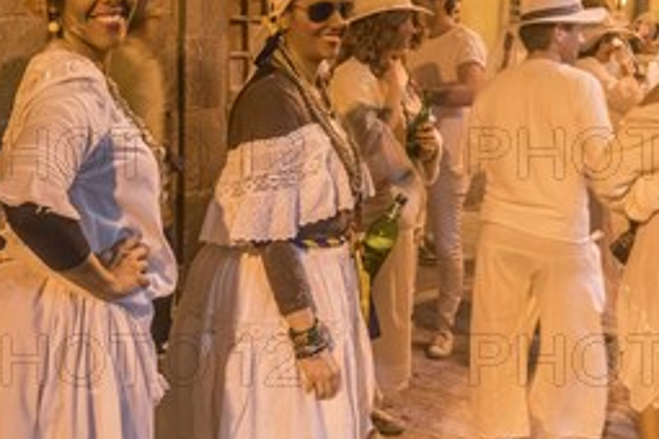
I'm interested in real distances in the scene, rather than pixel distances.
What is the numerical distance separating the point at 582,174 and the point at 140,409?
2378 millimetres

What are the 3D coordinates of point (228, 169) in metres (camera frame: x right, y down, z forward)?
(-0.28, -0.14, 2.94)

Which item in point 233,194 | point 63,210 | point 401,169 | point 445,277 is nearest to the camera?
point 63,210

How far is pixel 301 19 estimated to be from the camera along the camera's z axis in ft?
10.0

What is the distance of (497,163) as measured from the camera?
4354 millimetres

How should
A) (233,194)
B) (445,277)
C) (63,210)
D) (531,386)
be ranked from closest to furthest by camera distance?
(63,210)
(233,194)
(531,386)
(445,277)

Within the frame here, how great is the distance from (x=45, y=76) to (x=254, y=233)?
82 centimetres

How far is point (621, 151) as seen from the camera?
4007mm

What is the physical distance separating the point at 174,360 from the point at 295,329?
541mm

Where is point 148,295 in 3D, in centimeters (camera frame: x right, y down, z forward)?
(-43, 18, 246)

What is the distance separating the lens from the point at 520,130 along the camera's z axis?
431cm

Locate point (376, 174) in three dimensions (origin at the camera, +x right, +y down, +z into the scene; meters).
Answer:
(0.17, -0.17, 3.98)

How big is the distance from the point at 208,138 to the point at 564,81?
326 cm

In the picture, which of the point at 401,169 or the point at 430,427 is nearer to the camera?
the point at 401,169

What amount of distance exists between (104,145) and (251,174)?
644 millimetres

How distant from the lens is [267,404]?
293 centimetres

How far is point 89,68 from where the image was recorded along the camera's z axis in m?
2.30

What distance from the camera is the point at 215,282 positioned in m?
3.05

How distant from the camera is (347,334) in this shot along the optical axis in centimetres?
308

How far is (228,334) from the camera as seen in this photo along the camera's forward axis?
296cm

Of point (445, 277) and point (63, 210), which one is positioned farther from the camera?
point (445, 277)

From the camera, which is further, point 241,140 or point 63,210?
point 241,140

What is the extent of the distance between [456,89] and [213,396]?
13.2ft
